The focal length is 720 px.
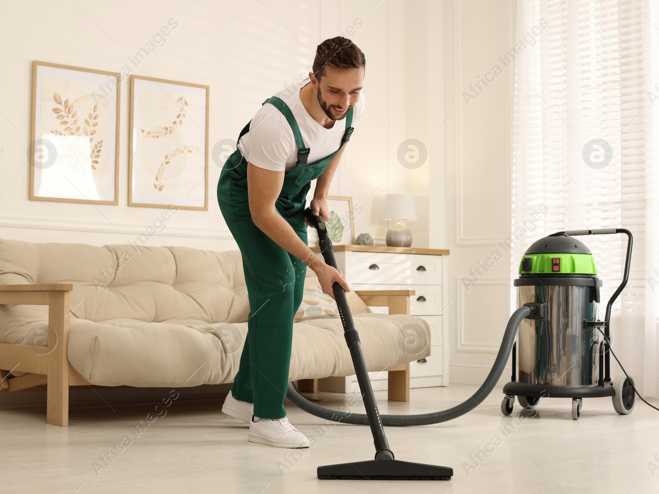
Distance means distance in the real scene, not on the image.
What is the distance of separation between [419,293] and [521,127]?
3.99ft

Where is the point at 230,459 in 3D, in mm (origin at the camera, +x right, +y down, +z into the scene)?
(-279, 597, 2018)

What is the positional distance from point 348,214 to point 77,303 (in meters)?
2.00

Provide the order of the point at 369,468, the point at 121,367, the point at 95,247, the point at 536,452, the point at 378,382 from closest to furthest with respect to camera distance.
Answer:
1. the point at 369,468
2. the point at 536,452
3. the point at 121,367
4. the point at 95,247
5. the point at 378,382

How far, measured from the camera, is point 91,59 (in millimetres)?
3794

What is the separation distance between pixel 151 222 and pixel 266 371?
1.98m

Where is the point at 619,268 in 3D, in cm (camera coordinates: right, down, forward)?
(157, 12, 392)

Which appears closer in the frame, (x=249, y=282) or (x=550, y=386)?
(x=249, y=282)

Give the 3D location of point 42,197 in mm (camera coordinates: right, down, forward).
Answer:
(-1446, -250, 3598)

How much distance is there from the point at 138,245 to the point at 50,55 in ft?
3.53

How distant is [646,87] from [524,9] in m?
1.03

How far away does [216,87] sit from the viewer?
13.8 ft

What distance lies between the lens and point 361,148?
4.85m

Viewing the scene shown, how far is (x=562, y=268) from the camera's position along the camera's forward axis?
3.02 m

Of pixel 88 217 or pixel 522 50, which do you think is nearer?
pixel 88 217

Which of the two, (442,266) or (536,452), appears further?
(442,266)

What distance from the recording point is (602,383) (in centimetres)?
301

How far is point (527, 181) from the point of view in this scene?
14.6 ft

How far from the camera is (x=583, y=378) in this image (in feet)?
9.74

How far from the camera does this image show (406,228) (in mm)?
4620

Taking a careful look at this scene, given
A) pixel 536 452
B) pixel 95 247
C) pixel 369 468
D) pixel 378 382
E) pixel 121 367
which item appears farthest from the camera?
pixel 378 382

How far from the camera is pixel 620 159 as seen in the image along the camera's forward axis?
3.94 metres

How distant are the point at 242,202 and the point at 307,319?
137cm
